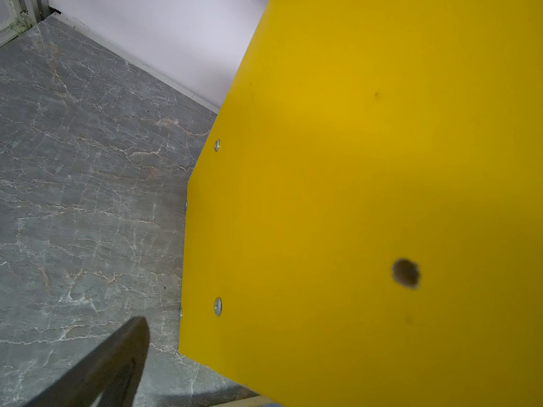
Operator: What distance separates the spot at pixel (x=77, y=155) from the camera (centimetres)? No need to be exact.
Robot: 27
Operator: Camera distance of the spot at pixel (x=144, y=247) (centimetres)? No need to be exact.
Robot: 27
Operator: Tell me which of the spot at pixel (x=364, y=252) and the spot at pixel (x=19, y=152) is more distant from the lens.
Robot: spot at pixel (x=19, y=152)
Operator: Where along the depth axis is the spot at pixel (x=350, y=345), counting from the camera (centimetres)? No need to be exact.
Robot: 7
